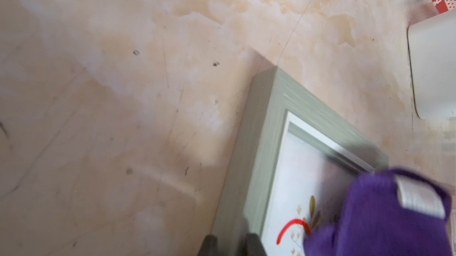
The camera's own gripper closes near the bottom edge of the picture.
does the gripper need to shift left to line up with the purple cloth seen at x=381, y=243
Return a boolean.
False
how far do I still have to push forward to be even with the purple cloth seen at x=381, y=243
About 1.8 cm
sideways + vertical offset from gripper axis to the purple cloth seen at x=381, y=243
8.9 cm to the right and 2.4 cm down
